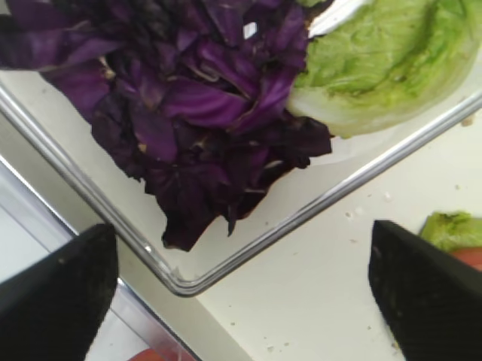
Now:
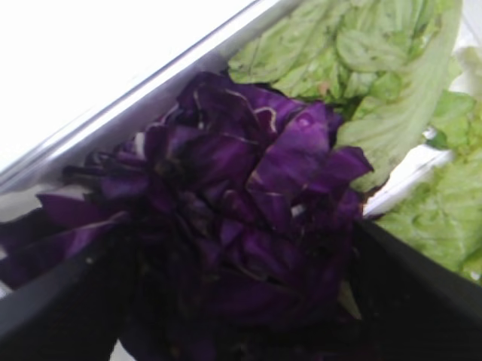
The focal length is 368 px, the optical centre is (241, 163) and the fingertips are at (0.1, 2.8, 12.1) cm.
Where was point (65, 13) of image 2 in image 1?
out of view
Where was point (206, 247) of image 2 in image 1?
[164, 49]
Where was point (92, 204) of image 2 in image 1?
[56, 9]
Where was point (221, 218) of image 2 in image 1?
[178, 27]
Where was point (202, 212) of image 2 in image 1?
[158, 15]
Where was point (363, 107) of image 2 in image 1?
out of view
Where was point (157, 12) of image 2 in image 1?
out of view
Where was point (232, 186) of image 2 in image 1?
out of view
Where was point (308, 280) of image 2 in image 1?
[256, 87]
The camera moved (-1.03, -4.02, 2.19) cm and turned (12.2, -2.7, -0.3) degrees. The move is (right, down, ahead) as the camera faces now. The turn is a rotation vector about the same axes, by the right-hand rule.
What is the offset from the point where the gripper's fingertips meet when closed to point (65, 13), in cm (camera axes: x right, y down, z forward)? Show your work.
Match in image 1: out of view, so can't triangulate
Estimated depth: about 14.1 cm
Right of the camera = (x - centre x) * depth / focal length = (65 - 241) * 14.1 / 368 = -6.7 cm
Down from the camera = (y - centre y) * depth / focal length = (13 - 163) * 14.1 / 368 = -5.7 cm
Offset = (right, down, depth) - fingertips = (-6.7, -5.7, 14.1) - (0.1, 2.8, 12.1) = (-6.8, -8.5, 2.0) cm
Is that point where the fingertips would close? no
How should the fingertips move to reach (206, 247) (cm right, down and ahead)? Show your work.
Match in image 1: (164, 49)
Lens distortion: small
With the camera's turn undone = (164, 49) rotated by (-12.2, 2.7, 0.3) degrees = (185, 131)
Shift in y = 131 - 247 = -116 px
Pixels from centre = 131 - 163 = -32 px
Depth = (focal length * move down - pixels from centre * move ahead) / shift = (368 * (-4.02) - (-32) * 2.19) / (-116) = (-1479.36 - (-70.08)) / (-116) = -1409.28 / (-116) = 12.1 cm
Right of the camera = (x - centre x) * depth / focal length = (206 - 241) * 12.1 / 368 = -1.2 cm
Down from the camera = (y - centre y) * depth / focal length = (247 - 163) * 12.1 / 368 = 2.8 cm
Offset = (right, down, depth) - fingertips = (-1.2, 2.8, 12.1) - (0.1, 2.8, 12.1) = (-1.3, 0.0, 0.0) cm
Is that point where the fingertips would close? yes
